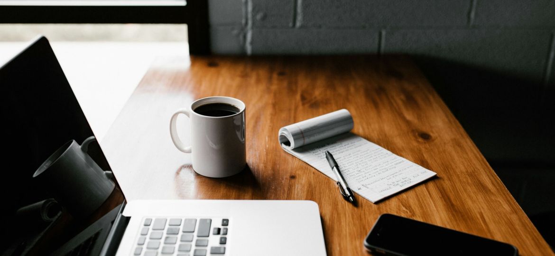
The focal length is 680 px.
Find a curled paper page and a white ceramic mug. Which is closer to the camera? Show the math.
Curled paper page: pixel (315, 129), depth: about 106.4 cm
White ceramic mug: pixel (214, 138), depth: about 93.5 cm
Depths: 93.5 < 106.4
Answer: white ceramic mug
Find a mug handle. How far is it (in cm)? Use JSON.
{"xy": [175, 131], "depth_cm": 98.9}
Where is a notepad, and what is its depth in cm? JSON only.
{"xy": [351, 156], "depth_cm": 102.9}
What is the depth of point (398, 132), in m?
1.12
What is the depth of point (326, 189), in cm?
94.6
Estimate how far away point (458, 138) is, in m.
1.09
